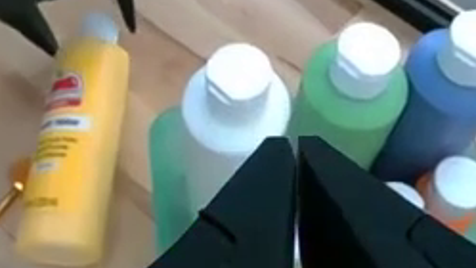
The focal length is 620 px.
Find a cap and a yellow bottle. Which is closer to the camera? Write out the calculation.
Cap: at (473, 56), depth ≈ 26.8 cm
Yellow bottle: at (69, 188), depth ≈ 34.5 cm
Comparison: 26.8 < 34.5
Closer: cap
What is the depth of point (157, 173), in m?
0.344
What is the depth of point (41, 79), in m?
0.439
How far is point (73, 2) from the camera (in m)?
0.479
